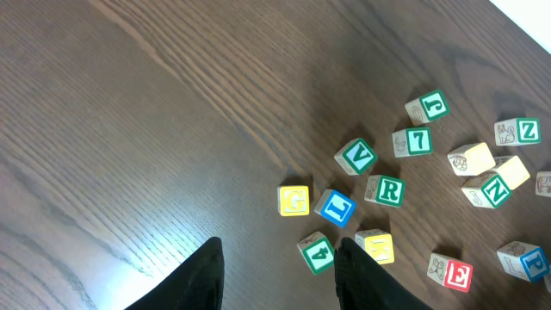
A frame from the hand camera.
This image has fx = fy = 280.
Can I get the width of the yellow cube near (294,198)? 3.1 cm
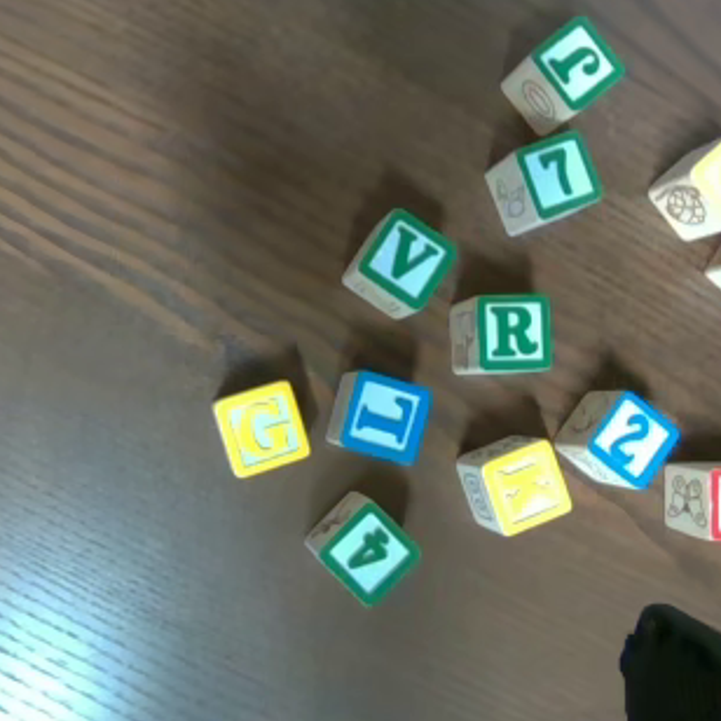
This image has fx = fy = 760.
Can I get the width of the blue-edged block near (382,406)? 3.5 cm
